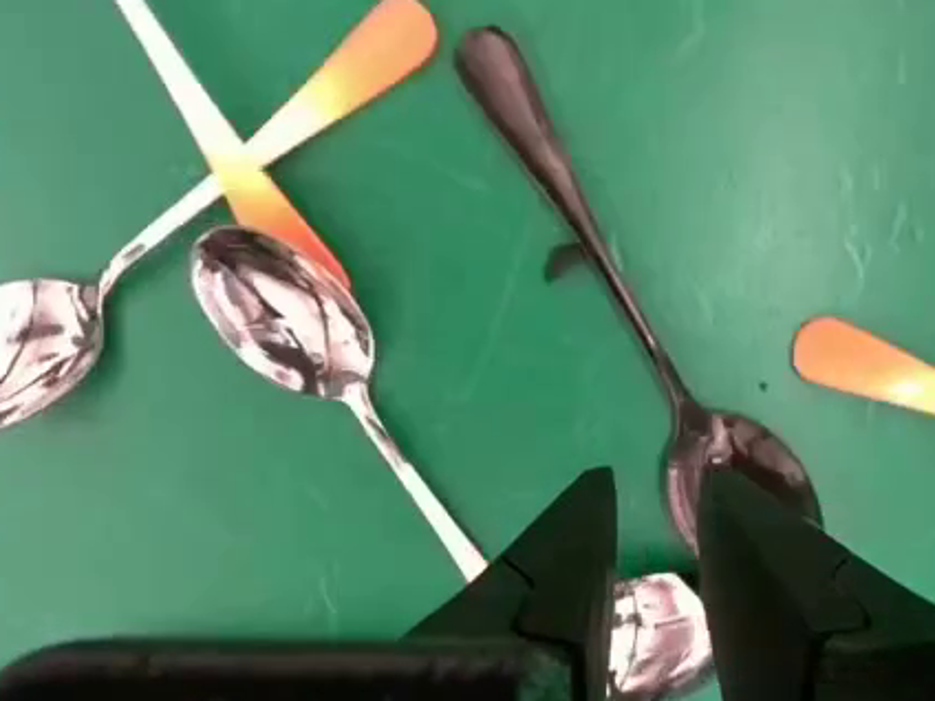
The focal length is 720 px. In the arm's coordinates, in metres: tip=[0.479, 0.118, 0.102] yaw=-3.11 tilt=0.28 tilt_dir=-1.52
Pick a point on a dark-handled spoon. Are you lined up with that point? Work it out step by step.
Dark-handled spoon: pixel (563, 195)
Where the gripper would land: (615, 412)
Gap right in the picture ≈ -0.015 m
Gap up in the picture ≈ 0.062 m
Picture right, in the arm's axes = (cos(yaw), sin(yaw)) = (cos(-3.11), sin(-3.11)) = (-1.000, -0.032)
Picture up, in the arm's axes = (-sin(yaw), cos(yaw)) = (0.032, -1.000)
Move = gap right * picture right + gap up * picture up = -0.015 * (-1.000, -0.032) + 0.062 * (0.032, -1.000) = (0.017, -0.062) m
Target = tip + move = (0.479, 0.118) + (0.017, -0.062) = (0.496, 0.056) m
Length of the move = sqrt(0.017^2 + (-0.062)^2) = 0.064 m
Lined up (within 0.02 m)? 0.064 >= 0.02, so no
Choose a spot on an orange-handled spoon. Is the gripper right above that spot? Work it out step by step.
Orange-handled spoon: pixel (925, 391)
Where the gripper would land: (615, 412)
Gap right in the picture ≈ 0.089 m
Gap up in the picture ≈ 0.007 m
Picture right, in the arm's axes = (cos(yaw), sin(yaw)) = (cos(-3.11), sin(-3.11)) = (-1.000, -0.032)
Picture up, in the arm's axes = (-sin(yaw), cos(yaw)) = (0.032, -1.000)
Move = gap right * picture right + gap up * picture up = 0.089 * (-1.000, -0.032) + 0.007 * (0.032, -1.000) = (-0.089, -0.010) m
Target = tip + move = (0.479, 0.118) + (-0.089, -0.010) = (0.390, 0.108) m
Length of the move = sqrt((-0.089)^2 + (-0.010)^2) = 0.090 m
Lined up (within 0.02 m)? 0.090 >= 0.02, so no
